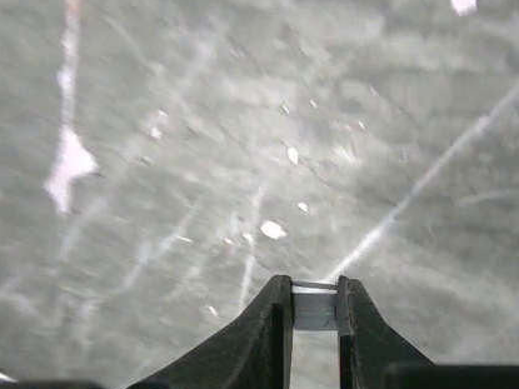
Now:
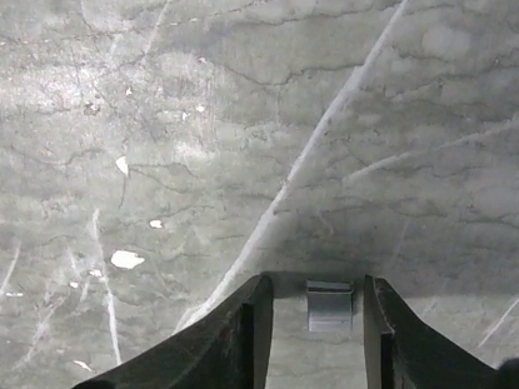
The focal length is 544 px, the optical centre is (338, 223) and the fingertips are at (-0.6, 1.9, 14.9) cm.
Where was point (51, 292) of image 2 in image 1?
[210, 243]
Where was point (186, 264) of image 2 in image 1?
[316, 244]
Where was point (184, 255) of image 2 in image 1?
[316, 237]
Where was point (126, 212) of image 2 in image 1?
[285, 192]
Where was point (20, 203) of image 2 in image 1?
[213, 168]
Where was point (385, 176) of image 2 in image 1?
[489, 207]
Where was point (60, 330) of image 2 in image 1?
[206, 277]
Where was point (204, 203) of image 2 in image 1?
[343, 198]
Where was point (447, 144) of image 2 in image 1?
out of view
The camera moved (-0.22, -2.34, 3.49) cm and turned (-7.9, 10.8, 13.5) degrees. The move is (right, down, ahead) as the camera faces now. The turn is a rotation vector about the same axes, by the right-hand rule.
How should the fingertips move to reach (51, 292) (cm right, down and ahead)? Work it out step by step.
Match in image 1: (210, 243)
Lens distortion: small
With the camera's turn undone = (210, 243) rotated by (7.9, -10.8, -13.5) degrees = (96, 211)
Disparity in y = 211 - 292 = -81 px
Pixels from centre = 211 - 223 = -12 px
Depth = (focal length × move down - pixels from centre × move ahead) / disparity = (544 × (-2.34) - (-12) × 3.49) / (-81) = (-1272.96 - (-41.88)) / (-81) = -1231.08 / (-81) = 15.2 cm
Right of the camera = (x - centre x) × depth / focal length = (51 - 338) × 15.2 / 544 = -8.0 cm
Down from the camera = (y - centre y) × depth / focal length = (292 - 223) × 15.2 / 544 = 1.9 cm
Offset = (right, down, depth) - fingertips = (-8.0, 1.9, 15.2) - (-0.6, 1.9, 14.9) = (-7.4, 0.0, 0.3) cm
Would closing now pinch that exact spot? no
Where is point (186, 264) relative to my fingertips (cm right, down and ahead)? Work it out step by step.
Match in image 1: (316, 244)
Lens distortion: small
With the camera's turn undone = (316, 244) rotated by (7.9, -10.8, -13.5) degrees = (209, 186)
Disparity in y = 186 - 264 = -78 px
Pixels from centre = 186 - 223 = -37 px
Depth = (focal length × move down - pixels from centre × move ahead) / disparity = (544 × (-2.34) - (-37) × 3.49) / (-78) = (-1272.96 - (-129.13)) / (-78) = -1143.83 / (-78) = 14.7 cm
Right of the camera = (x - centre x) × depth / focal length = (186 - 338) × 14.7 / 544 = -4.1 cm
Down from the camera = (y - centre y) × depth / focal length = (264 - 223) × 14.7 / 544 = 1.1 cm
Offset = (right, down, depth) - fingertips = (-4.1, 1.1, 14.7) - (-0.6, 1.9, 14.9) = (-3.5, -0.8, -0.2) cm
Would closing now pinch that exact spot? maybe
